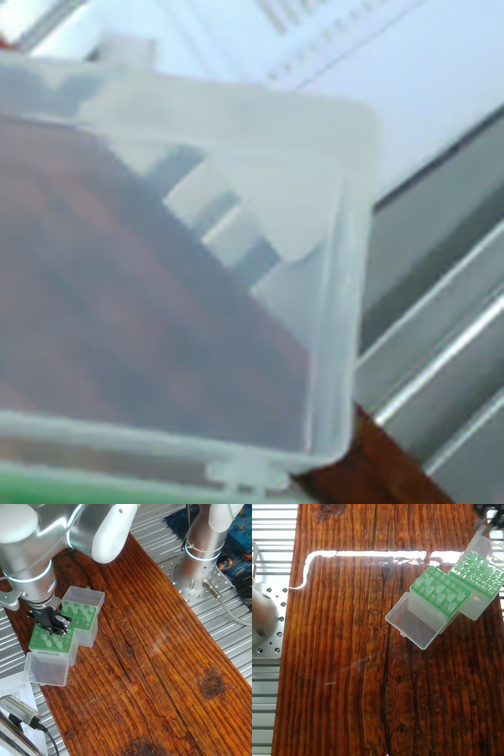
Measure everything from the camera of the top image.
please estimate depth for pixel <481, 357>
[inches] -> Roughly 17.2 inches from the viewpoint.
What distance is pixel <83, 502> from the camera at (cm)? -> Somewhere near 29.2 centimeters.
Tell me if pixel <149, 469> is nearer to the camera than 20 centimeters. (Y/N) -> N
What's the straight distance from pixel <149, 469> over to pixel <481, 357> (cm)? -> I get 14.9 centimeters.
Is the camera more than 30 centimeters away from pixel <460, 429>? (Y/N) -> Y
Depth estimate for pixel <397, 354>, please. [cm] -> Approximately 43.4 centimeters.
